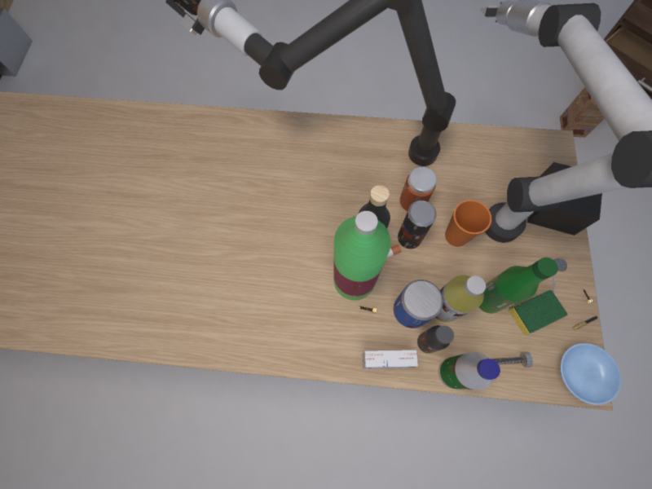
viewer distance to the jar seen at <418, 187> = 30.3 in
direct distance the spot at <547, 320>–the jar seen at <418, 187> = 14.1 in
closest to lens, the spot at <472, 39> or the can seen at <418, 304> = the can seen at <418, 304>
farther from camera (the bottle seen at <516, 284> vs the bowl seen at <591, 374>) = the bowl
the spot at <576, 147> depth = 76.0 in
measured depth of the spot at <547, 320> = 29.6 in
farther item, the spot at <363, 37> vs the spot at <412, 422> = the spot at <363, 37>
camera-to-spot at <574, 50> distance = 23.6 in
